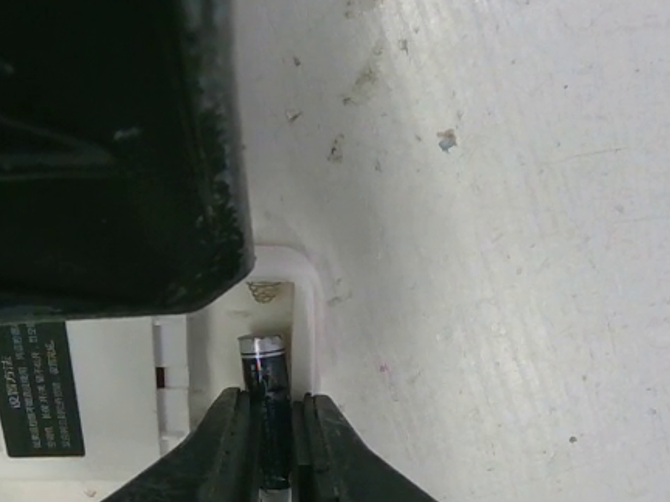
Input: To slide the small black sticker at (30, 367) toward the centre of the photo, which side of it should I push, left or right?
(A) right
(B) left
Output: B
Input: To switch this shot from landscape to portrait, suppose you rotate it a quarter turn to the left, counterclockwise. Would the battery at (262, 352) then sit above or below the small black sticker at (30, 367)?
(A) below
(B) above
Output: B
